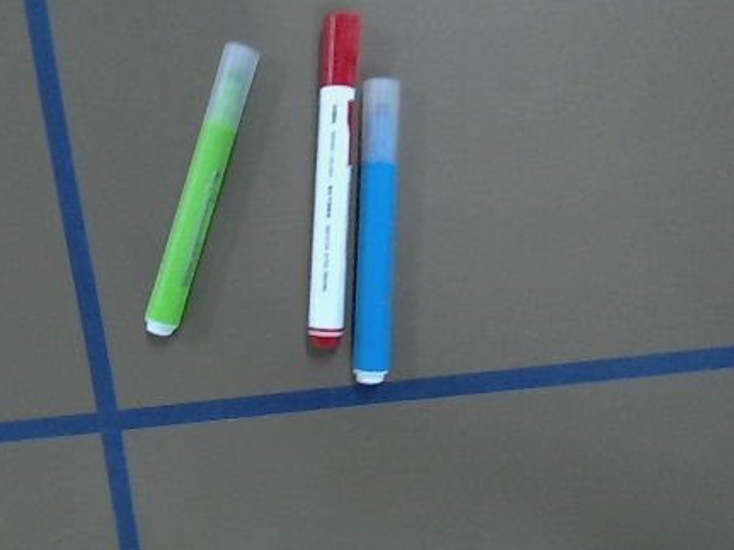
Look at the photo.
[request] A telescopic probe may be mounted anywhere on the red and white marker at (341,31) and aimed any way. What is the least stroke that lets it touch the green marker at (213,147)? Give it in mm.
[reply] 29 mm
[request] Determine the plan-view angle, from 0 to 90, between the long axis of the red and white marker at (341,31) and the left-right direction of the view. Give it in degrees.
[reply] 87 degrees
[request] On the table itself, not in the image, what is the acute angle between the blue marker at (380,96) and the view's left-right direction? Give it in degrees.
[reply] 88 degrees
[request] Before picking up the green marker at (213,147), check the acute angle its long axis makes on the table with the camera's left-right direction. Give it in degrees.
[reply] 73 degrees
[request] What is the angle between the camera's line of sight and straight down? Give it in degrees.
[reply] 1 degree
